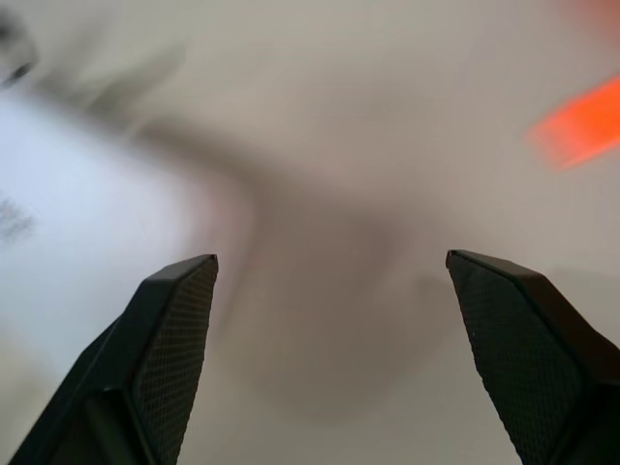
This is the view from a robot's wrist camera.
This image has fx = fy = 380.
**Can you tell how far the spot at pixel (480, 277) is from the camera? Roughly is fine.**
86 mm

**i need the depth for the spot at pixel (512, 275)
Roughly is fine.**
75 mm

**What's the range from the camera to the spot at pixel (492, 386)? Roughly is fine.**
79 mm

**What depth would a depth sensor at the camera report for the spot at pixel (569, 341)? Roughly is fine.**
61 mm

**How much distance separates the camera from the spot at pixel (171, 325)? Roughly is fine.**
68 mm

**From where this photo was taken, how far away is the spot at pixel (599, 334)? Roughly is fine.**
62 mm

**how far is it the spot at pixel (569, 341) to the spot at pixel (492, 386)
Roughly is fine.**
24 mm

